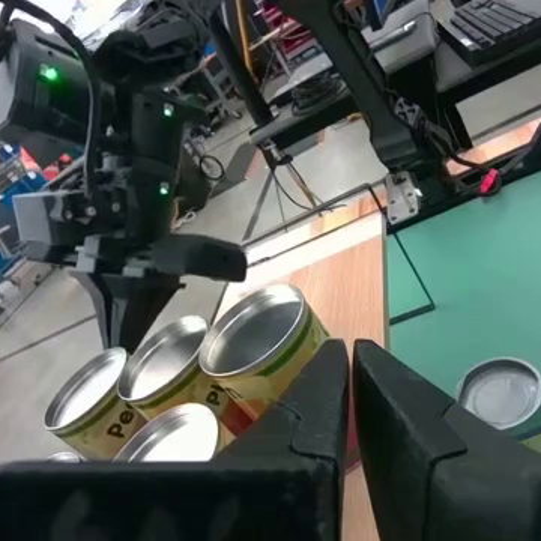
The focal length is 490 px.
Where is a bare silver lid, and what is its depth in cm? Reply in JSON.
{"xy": [166, 355], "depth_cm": 29.9}
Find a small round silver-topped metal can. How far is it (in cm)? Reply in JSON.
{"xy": [185, 436], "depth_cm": 22.3}
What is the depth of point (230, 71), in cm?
112.0
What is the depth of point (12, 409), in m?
3.277
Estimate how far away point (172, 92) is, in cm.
37.1
